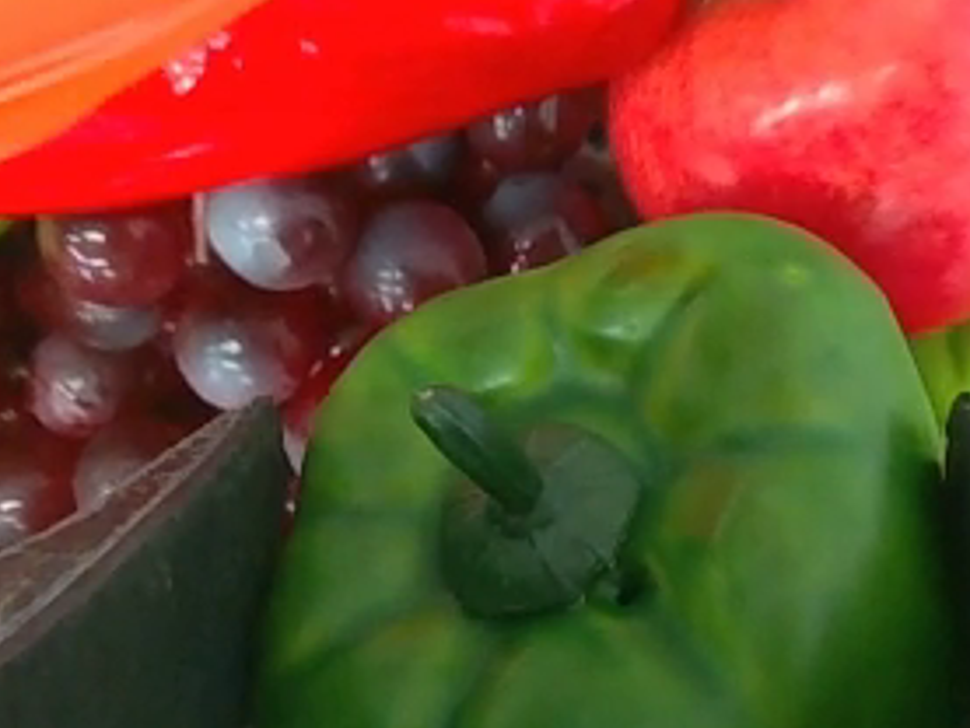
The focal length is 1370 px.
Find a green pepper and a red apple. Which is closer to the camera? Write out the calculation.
Green pepper: at (618, 673), depth: about 11.8 cm
Red apple: at (891, 78), depth: about 18.3 cm
Compare the depths: 11.8 < 18.3
Answer: green pepper
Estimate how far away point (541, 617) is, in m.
0.125
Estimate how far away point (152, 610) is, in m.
0.106
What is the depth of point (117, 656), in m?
0.100
